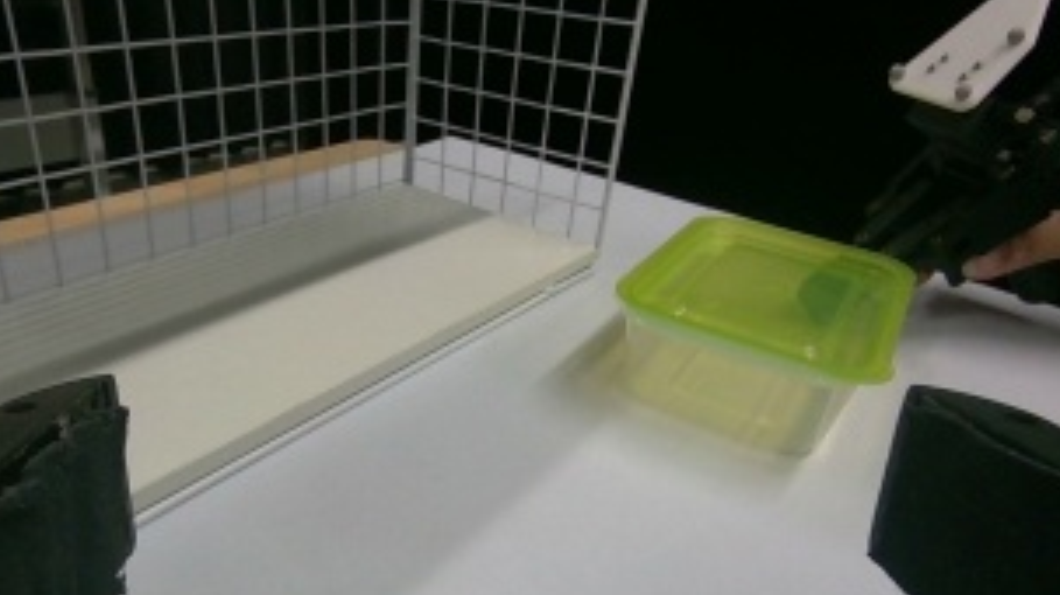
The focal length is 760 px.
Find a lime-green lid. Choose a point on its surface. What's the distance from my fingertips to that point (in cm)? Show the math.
Where the fingertips would meet: at (495, 432), depth ≈ 11.4 cm
Lime-green lid: at (781, 295), depth ≈ 35.5 cm
Forward = object depth − fingertip depth = 35.5 − 11.4 = 24.1 cm
Right of the fingertips ≈ 15.5 cm
Down from the fingertips ≈ -4.8 cm
Total distance = √(forward² + right² + down²) = √(24.1² + 15.5² + (-4.8)²) = 29.1 cm
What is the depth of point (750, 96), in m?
0.653
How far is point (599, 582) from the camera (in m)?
0.250
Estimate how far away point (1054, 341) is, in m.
0.429
